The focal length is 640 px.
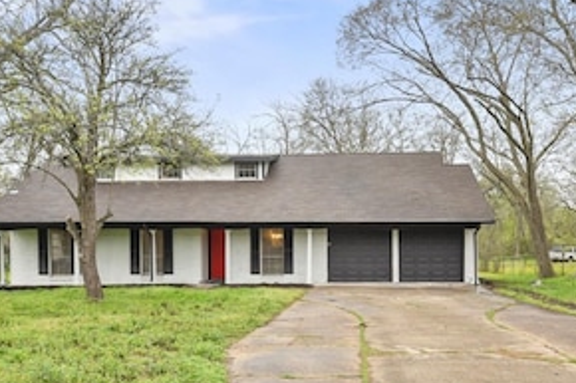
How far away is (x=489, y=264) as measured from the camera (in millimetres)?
34964

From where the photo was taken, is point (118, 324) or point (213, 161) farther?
point (213, 161)

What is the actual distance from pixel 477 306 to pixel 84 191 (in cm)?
893

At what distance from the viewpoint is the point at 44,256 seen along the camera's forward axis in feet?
71.5

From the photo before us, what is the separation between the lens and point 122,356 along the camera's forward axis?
7.39 m

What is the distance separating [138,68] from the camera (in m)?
14.4

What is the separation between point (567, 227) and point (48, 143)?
32.2 meters

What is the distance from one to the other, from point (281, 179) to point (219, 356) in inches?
649

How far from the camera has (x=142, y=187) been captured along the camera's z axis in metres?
23.8

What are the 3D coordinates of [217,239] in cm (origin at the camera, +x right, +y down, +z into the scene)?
(-235, 167, 2186)

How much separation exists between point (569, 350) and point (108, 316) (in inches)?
304

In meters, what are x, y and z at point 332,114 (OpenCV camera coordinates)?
(2.47, -4.06, 34.91)

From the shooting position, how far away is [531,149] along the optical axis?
74.3 feet

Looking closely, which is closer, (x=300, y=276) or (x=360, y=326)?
(x=360, y=326)

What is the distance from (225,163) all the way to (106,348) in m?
15.5

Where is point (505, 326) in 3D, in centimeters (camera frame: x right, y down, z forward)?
(356, 220, 1002)

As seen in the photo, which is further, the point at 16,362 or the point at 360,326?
the point at 360,326

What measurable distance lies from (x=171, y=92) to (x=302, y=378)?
382 inches

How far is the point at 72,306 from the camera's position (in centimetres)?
1332

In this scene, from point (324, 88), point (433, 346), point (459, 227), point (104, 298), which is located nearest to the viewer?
point (433, 346)

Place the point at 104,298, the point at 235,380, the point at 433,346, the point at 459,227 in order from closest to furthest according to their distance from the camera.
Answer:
the point at 235,380 → the point at 433,346 → the point at 104,298 → the point at 459,227

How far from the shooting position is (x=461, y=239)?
2066 centimetres

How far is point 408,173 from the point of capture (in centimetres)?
2340
